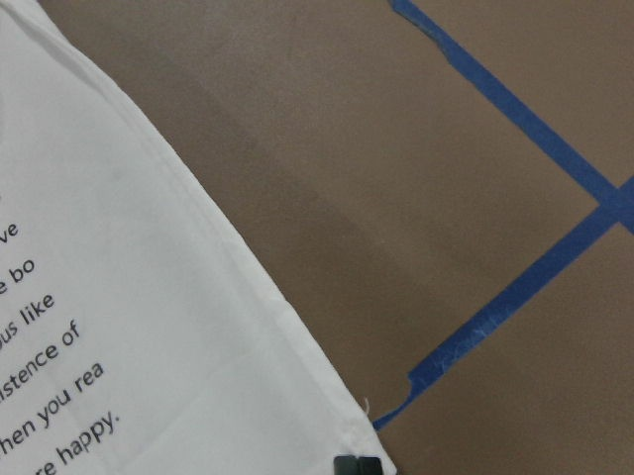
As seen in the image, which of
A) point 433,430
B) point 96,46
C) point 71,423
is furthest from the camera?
point 96,46

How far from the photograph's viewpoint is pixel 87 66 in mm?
254

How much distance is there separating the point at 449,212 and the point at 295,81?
0.102m

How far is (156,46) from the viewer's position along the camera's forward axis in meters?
0.251

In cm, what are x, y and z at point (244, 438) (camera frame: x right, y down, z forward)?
(-3.3, 8.9, 20.1)

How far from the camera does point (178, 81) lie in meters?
0.244

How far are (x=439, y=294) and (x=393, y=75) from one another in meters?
0.109

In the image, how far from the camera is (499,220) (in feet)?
0.674

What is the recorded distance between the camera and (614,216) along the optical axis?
198 millimetres

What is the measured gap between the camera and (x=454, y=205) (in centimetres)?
21.0

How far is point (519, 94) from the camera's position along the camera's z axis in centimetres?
21.5

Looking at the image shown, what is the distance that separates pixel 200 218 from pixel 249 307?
0.051m

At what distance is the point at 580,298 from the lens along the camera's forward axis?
19.4 centimetres

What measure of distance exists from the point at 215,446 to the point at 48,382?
0.092m

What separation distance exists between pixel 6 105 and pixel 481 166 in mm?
259

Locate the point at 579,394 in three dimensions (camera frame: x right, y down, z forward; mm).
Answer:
(107, 65, 188)

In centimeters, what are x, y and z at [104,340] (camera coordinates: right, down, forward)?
(-10.4, 5.1, 22.3)

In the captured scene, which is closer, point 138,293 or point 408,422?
point 408,422

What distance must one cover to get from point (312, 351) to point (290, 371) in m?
0.013

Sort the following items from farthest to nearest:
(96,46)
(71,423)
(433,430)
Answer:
(96,46), (71,423), (433,430)

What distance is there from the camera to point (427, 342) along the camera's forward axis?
201mm

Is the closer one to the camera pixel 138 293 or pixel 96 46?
pixel 138 293

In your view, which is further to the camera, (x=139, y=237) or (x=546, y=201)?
(x=139, y=237)
